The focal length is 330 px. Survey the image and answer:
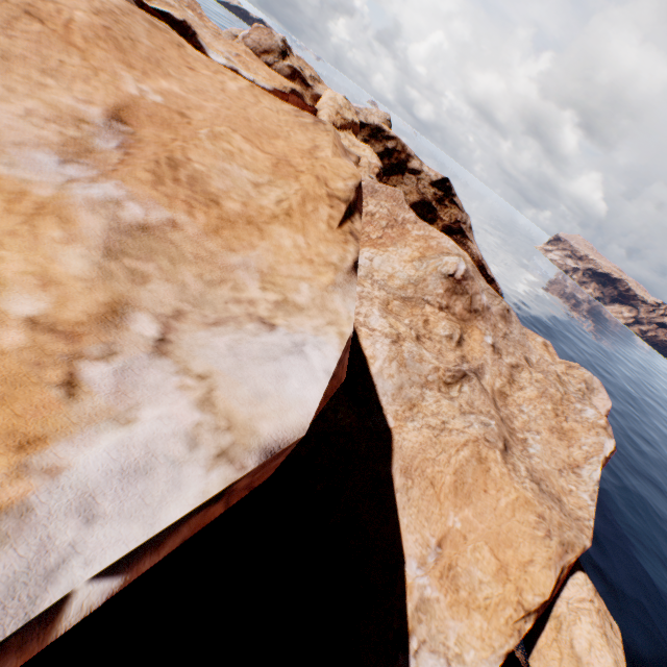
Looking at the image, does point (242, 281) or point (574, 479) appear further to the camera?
point (574, 479)

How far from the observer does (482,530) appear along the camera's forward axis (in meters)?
12.5

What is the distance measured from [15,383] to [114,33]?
689 cm

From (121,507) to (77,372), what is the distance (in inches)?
44.0

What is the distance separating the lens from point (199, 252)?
432cm

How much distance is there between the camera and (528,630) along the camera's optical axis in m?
12.2

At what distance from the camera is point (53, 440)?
224 centimetres

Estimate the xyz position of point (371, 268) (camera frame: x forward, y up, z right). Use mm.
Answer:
(22453, 4385, 2561)

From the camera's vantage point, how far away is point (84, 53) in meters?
5.12

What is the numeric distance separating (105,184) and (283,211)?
249 centimetres

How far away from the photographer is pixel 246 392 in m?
3.18

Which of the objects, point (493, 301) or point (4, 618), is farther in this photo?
point (493, 301)

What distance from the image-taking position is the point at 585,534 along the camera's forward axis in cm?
1331

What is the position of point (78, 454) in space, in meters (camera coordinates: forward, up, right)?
(2.24, -0.81, -1.71)

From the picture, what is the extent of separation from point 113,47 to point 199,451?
7.04 meters

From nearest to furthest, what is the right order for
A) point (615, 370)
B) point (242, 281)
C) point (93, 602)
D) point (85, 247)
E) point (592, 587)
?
point (93, 602) < point (85, 247) < point (242, 281) < point (592, 587) < point (615, 370)

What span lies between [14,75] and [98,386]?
467 centimetres

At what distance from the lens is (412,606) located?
1113cm

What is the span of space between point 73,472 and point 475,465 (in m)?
14.7

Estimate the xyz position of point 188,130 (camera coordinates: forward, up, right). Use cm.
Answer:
(547, 333, -239)

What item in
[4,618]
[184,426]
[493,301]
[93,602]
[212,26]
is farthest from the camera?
[212,26]

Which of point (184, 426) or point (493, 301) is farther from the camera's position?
point (493, 301)

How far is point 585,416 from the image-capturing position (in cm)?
1909
